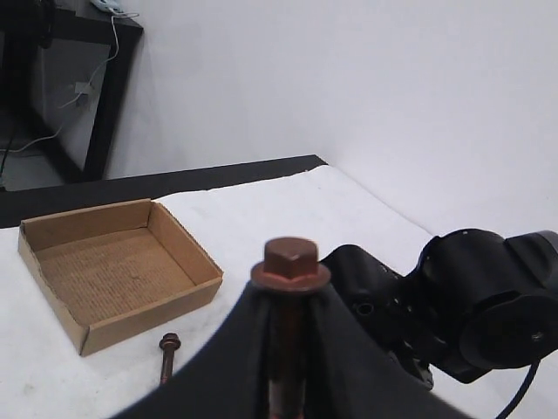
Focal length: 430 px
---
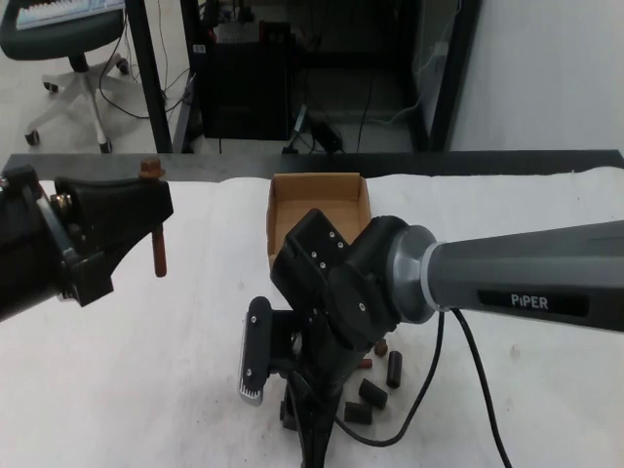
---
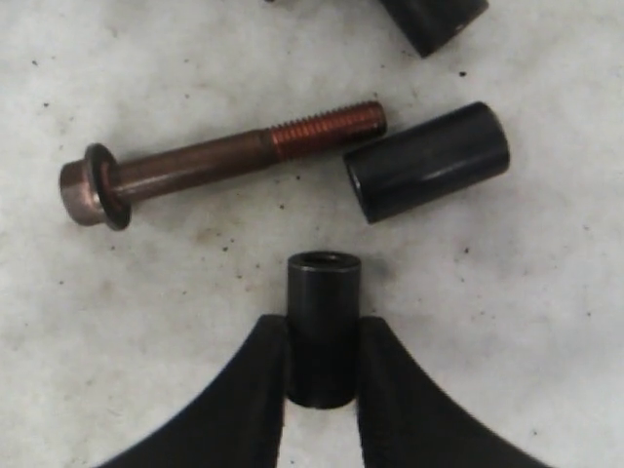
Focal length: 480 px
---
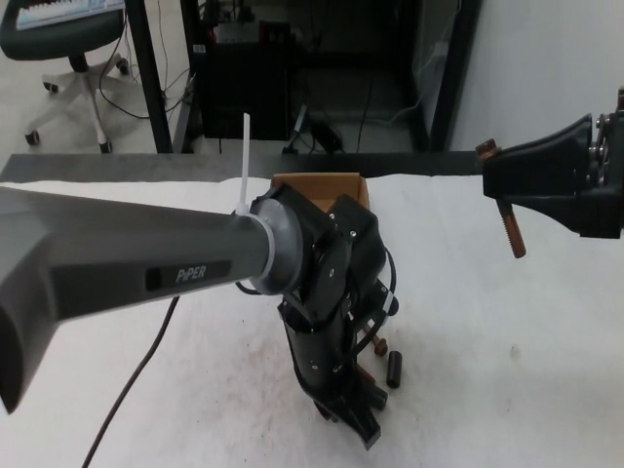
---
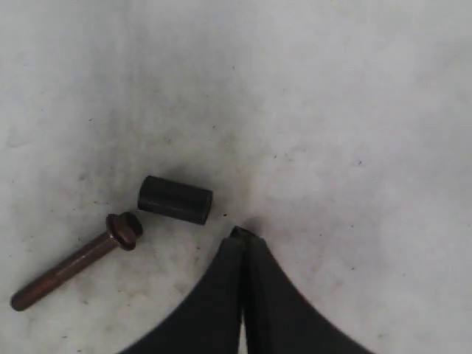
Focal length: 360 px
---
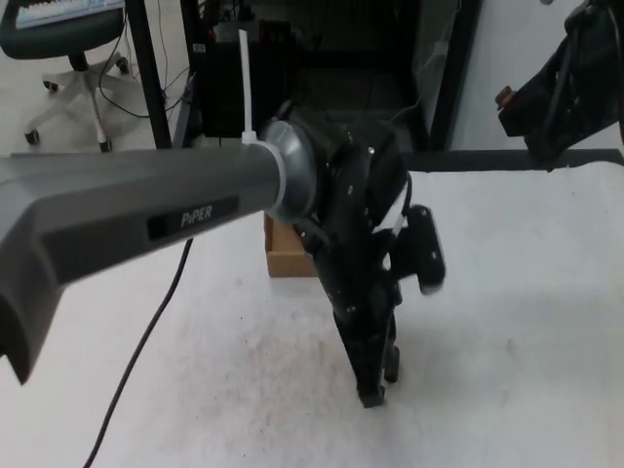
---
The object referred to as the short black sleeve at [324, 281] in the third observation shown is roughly 4 centimeters long.
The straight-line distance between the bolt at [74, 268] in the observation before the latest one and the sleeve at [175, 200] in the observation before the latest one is 6 centimeters.
